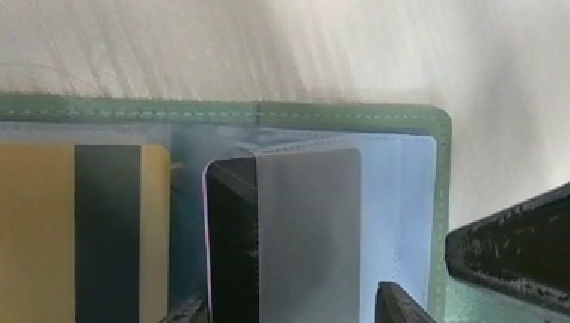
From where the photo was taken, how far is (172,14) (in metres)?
0.14

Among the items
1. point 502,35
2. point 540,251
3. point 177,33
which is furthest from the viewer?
point 502,35

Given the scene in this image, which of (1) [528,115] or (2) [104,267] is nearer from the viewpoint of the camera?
(2) [104,267]

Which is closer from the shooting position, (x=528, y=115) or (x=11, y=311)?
(x=11, y=311)

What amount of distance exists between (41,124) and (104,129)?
0.01m

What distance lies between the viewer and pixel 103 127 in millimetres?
140

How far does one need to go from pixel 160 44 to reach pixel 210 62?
12 millimetres

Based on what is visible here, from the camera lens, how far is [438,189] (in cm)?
18.2

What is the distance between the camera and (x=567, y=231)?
12.5 cm

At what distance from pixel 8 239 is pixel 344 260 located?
0.256 feet

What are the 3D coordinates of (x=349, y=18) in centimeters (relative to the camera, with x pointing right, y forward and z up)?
(1.6, 16.6, 3.5)

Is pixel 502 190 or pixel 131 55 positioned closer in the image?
pixel 131 55

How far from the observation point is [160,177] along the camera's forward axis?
0.475 feet

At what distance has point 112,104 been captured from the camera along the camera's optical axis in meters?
0.14

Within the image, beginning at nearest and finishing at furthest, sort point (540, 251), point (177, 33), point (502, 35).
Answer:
point (540, 251) < point (177, 33) < point (502, 35)

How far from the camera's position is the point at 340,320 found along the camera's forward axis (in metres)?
0.16

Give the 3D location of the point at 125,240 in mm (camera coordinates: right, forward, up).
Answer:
(-35, 142, -17)

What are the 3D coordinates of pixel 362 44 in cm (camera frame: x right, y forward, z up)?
(2.0, 16.8, 2.9)

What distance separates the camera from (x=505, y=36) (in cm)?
19.1

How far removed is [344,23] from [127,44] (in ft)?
0.18

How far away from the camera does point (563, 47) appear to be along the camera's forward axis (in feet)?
0.66

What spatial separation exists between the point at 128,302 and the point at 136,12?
6.3 cm

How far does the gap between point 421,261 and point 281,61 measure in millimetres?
67
